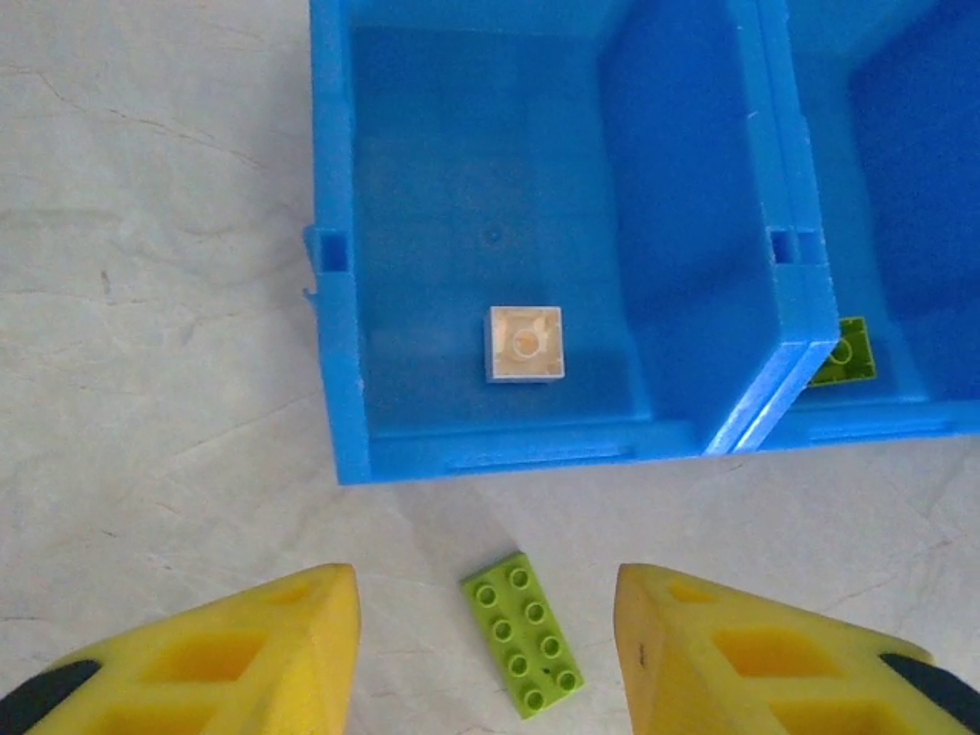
How much left-right adjustment before the fingers are lined up with the loose green brick in cm?
Answer: 1.9 centimetres right.
left or right of the gripper, the tray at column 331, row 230?
(a) right (b) left
Answer: (b)
The tray is how far from the camera?
(a) 3.8 centimetres (b) 8.1 centimetres (c) 16.9 centimetres
Answer: (c)
Is the loose green brick still farther away than 6 centimetres along the line the tool tip is pointing?
(a) No (b) Yes
Answer: (b)
Which way, up or down in the wrist camera picture, should the jaws move so they point straight at the tray?
(a) up (b) down
Answer: (a)
